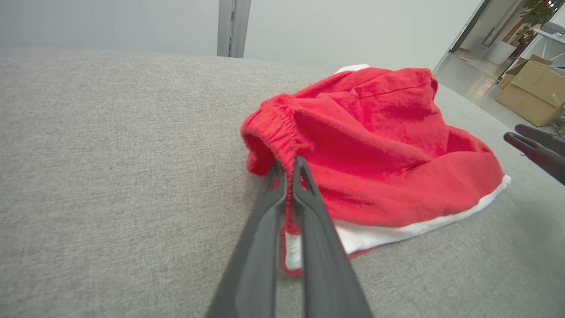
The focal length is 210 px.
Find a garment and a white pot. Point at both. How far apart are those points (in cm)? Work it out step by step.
Garment: at (407, 175), depth ≈ 18.4 cm
White pot: at (501, 49), depth ≈ 351.4 cm
Gap across the image ≈ 408.2 cm
Depth gap = 351.4 − 18.4 = 333.0 cm
Straight-line distance = √(gap across the image² + depth gap²) = √(408.2² + 333.0²) = 526.8 cm
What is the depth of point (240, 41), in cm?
58.0
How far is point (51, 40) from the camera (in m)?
0.410
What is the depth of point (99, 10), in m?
0.415
